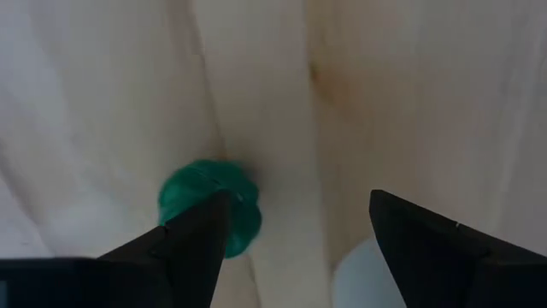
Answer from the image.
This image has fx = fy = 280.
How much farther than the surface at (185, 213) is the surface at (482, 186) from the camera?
about 58 millimetres
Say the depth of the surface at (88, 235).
about 177 millimetres
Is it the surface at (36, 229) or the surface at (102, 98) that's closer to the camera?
the surface at (102, 98)
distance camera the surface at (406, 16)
about 111 millimetres
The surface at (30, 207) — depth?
about 171 millimetres
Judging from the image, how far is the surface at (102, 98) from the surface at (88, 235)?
about 96 millimetres
